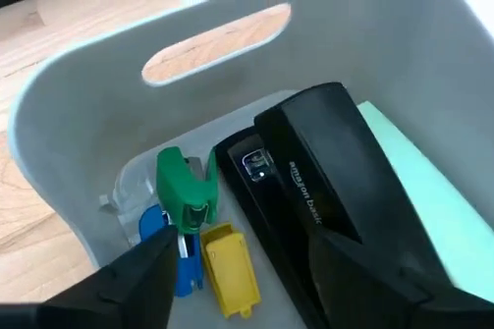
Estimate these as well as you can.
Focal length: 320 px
A crop window is centered on the black stapler @ (307, 196). To re-center it on the mint-green stapler @ (426, 216), which way should it slide, left or right? right
Suppose a fan blew on the mint-green stapler @ (426, 216) from the side that faces away from the centre of the picture. Which way would it get pushed, left or right? left
